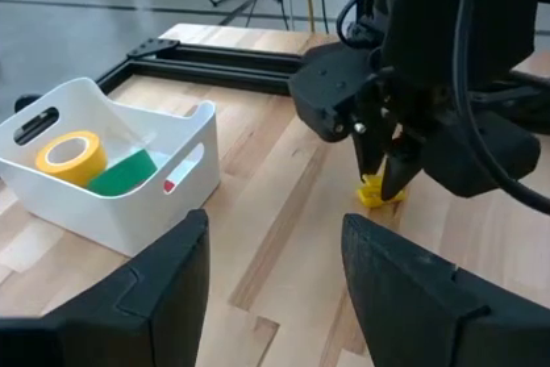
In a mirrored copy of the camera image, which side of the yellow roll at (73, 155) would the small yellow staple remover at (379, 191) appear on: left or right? left
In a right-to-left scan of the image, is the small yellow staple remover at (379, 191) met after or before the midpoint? before
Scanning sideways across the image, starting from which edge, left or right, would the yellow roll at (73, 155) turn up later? right
